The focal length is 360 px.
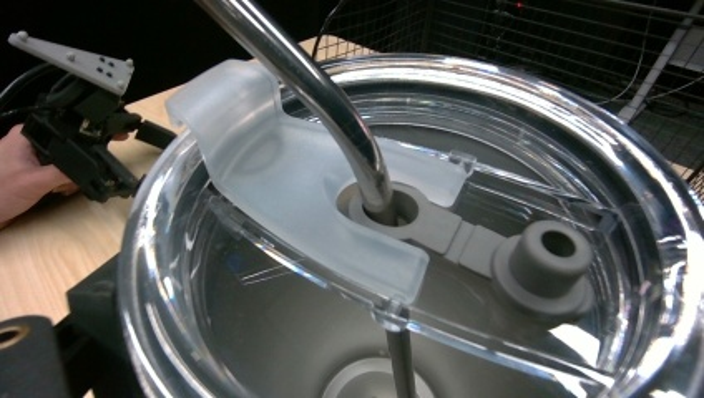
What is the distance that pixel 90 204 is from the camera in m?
0.368

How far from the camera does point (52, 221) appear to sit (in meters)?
0.349

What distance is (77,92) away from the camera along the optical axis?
11.52 inches

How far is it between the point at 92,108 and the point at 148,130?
8.6 cm

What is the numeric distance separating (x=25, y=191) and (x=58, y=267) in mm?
72

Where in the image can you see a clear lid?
(533, 158)

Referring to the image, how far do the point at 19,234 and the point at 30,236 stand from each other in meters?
0.012

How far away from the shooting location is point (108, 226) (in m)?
0.347

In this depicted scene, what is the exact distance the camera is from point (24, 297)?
0.291m

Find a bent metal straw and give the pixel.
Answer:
[317, 85]

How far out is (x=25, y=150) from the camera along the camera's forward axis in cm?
32.0

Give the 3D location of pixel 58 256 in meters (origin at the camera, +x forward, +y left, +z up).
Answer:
(0.320, 0.262, -0.052)

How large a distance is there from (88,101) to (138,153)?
12.6cm

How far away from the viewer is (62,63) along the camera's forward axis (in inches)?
10.67

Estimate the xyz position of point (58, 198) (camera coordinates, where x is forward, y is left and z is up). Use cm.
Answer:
(37.2, 30.4, 0.0)

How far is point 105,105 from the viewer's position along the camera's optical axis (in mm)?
307
